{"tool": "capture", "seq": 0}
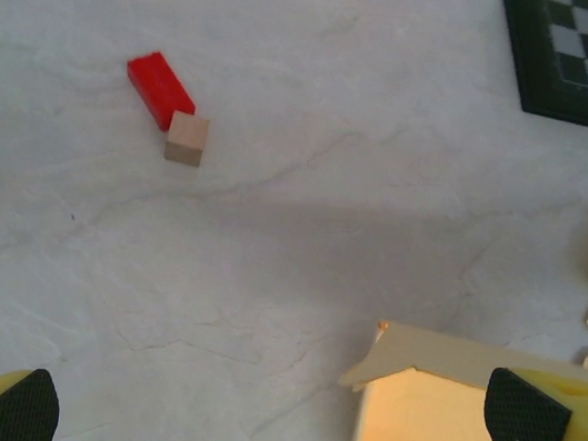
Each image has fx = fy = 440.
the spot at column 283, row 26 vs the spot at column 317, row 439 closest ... The spot at column 317, row 439.
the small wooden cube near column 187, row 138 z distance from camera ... 34.3 cm.
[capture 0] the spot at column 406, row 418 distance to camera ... 32.8 cm.
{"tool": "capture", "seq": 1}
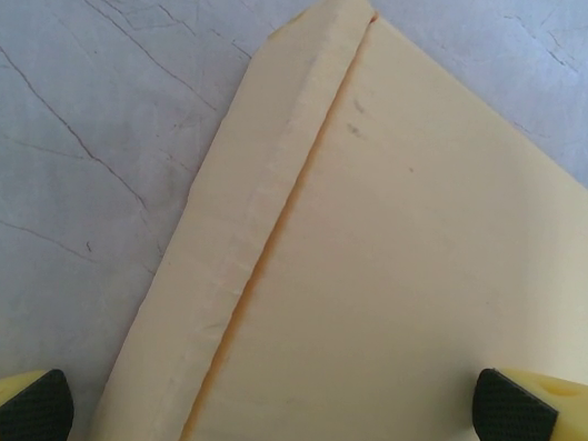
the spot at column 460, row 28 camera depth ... 13.1 cm.
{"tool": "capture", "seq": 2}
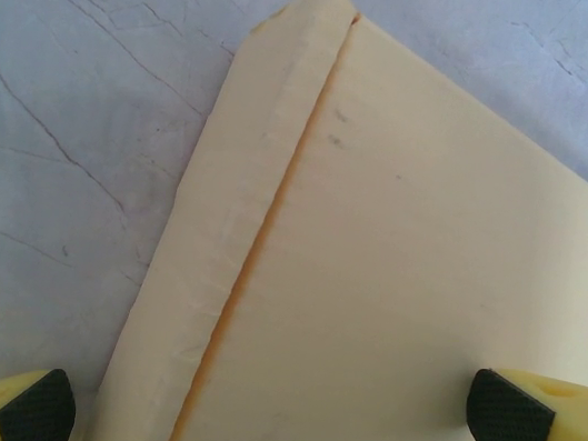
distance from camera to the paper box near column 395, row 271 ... 8.2 cm.
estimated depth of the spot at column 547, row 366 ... 10.5 cm.
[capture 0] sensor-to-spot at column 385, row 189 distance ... 42.2 cm.
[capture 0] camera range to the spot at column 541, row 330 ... 42.1 cm.
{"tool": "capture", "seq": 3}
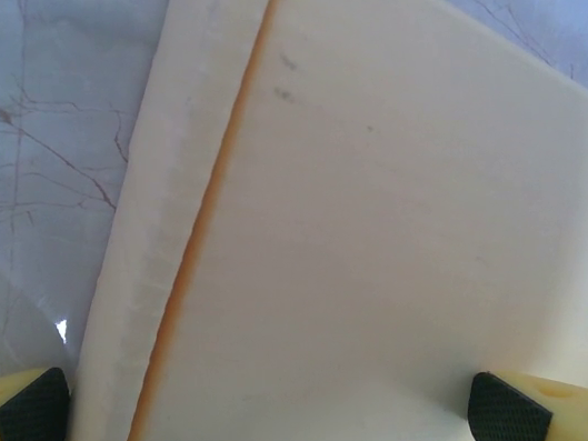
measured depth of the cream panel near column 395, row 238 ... 10.5 cm.
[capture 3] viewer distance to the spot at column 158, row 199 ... 7.9 cm.
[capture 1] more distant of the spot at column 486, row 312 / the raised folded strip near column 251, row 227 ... The spot at column 486, row 312.
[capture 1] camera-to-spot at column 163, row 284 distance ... 8.5 cm.
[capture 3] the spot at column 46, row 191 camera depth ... 8.1 cm.
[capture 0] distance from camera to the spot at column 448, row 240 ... 42.4 cm.
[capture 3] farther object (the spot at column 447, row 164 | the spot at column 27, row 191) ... The spot at column 447, row 164.
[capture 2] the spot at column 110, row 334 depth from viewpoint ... 9.5 cm.
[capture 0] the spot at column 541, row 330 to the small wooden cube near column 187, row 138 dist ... 36.8 cm.
